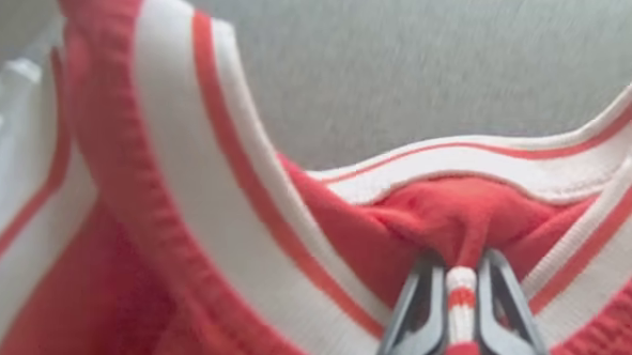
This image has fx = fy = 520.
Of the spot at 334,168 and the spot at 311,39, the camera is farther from the spot at 311,39.
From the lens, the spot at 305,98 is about 17.1 cm away.
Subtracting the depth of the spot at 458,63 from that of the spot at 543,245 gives -7.0 cm.
